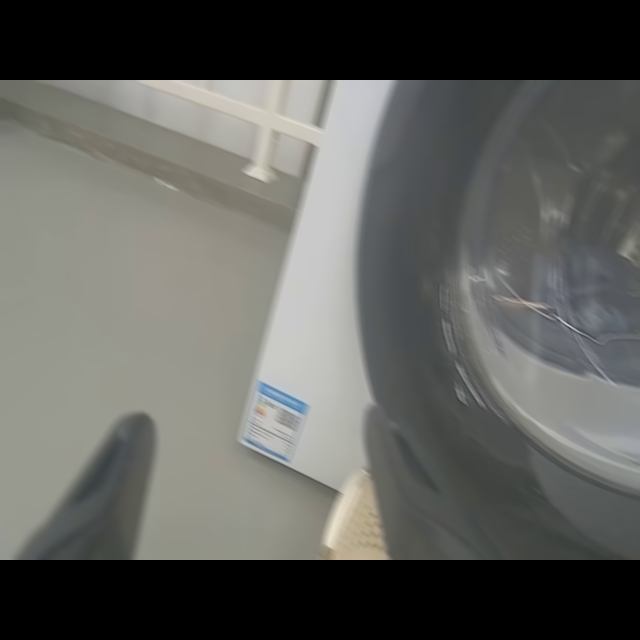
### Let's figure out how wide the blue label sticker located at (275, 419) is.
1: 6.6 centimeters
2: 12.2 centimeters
1

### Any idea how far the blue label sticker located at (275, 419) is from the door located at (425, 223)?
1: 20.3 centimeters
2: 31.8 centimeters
2

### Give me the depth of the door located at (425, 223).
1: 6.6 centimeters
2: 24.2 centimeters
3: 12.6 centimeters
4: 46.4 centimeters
4

